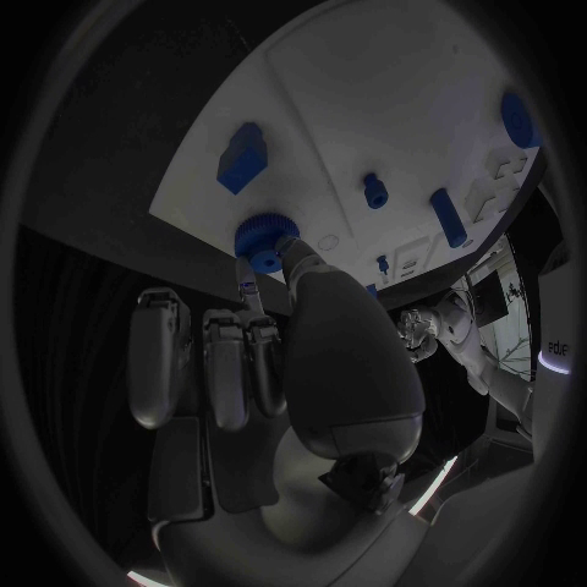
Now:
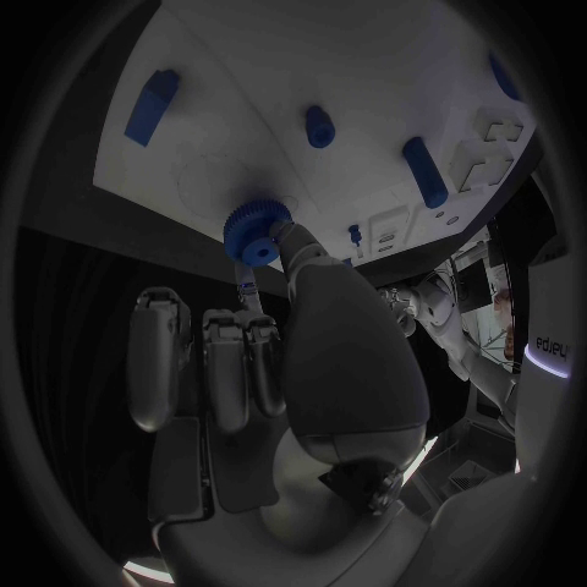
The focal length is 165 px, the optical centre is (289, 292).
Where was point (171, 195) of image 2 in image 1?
[230, 230]
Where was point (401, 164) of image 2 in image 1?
[428, 209]
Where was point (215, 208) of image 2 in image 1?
hidden
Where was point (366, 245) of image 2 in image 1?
[390, 272]
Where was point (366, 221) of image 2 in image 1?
[392, 252]
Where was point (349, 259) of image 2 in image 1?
[373, 285]
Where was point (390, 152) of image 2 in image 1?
[420, 201]
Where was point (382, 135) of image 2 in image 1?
[415, 190]
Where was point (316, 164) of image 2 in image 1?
[363, 214]
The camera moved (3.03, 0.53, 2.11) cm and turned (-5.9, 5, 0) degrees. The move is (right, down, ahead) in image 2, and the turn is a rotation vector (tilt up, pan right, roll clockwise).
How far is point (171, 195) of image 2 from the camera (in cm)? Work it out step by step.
In image 1: (230, 230)
Lens distortion: too large to triangulate
Estimated depth ≈ 10.1 cm
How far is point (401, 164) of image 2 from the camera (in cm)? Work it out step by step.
In image 1: (428, 209)
Lens distortion: too large to triangulate
Estimated depth ≈ 9.1 cm
